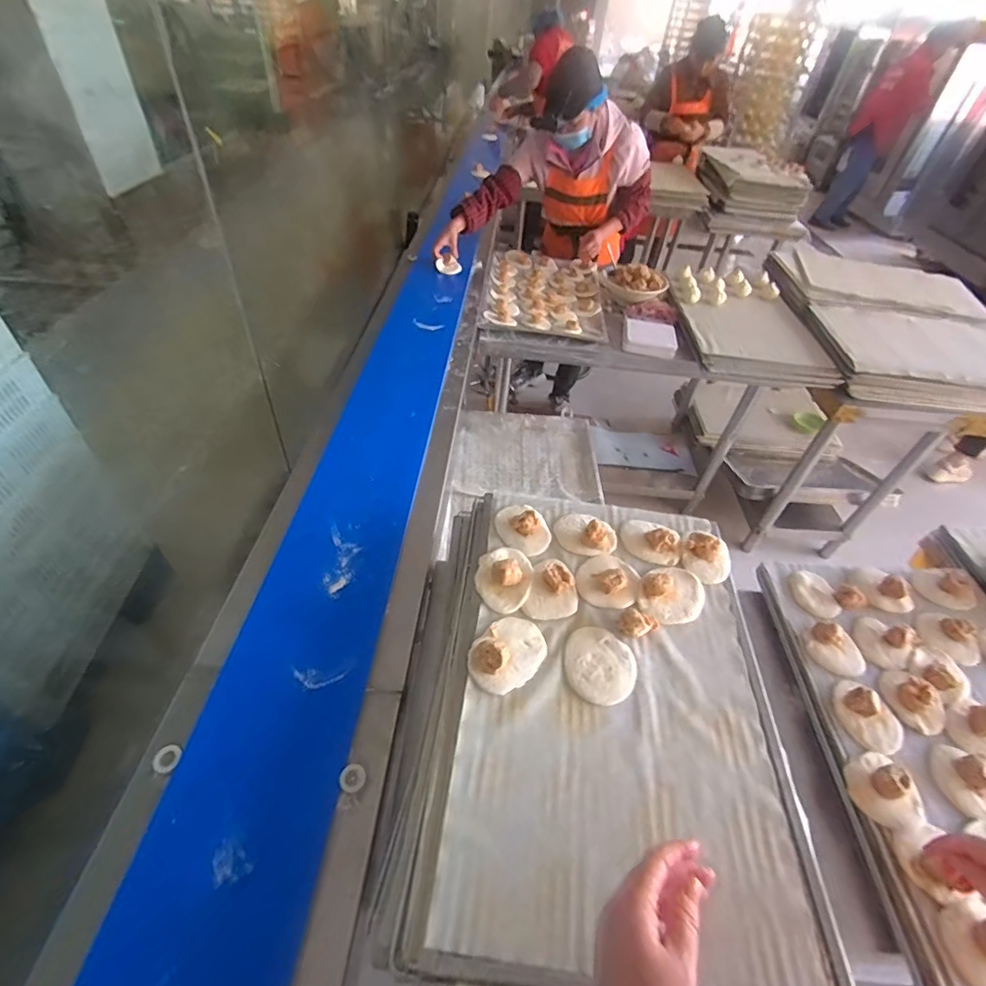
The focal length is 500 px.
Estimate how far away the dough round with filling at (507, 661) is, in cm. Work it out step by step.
Edges: (467, 656), (546, 656)
Real span: about 10.2 cm
Apparent span = 546 - 467 = 79 px
Depth = focal length * real span / apparent span = 500 * 10.2 / 79 = 64.6 cm
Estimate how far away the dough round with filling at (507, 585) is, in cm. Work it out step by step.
Edges: (503, 547), (503, 615)
Real span: about 9.9 cm
Apparent span = 615 - 547 = 68 px
Depth = focal length * real span / apparent span = 500 * 9.9 / 68 = 72.8 cm
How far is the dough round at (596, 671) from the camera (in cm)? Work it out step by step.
Edges: (598, 627), (598, 706)
Real span: about 10.5 cm
Apparent span = 706 - 627 = 79 px
Depth = focal length * real span / apparent span = 500 * 10.5 / 79 = 66.5 cm
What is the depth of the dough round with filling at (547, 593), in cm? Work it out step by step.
Edges: (550, 558), (550, 621)
Real span: about 9.0 cm
Apparent span = 621 - 558 = 63 px
Depth = focal length * real span / apparent span = 500 * 9.0 / 63 = 71.4 cm
